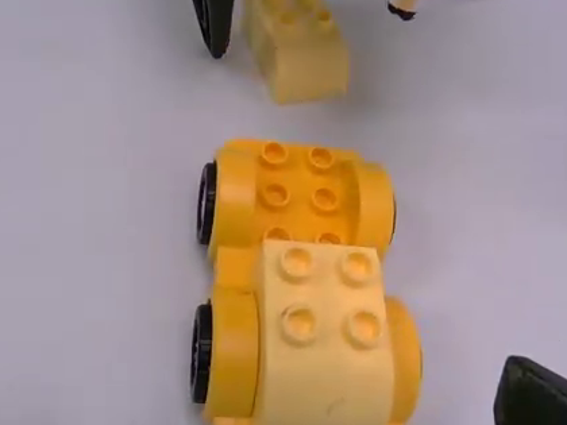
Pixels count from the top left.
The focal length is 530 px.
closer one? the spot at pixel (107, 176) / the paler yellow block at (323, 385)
The paler yellow block at (323, 385)
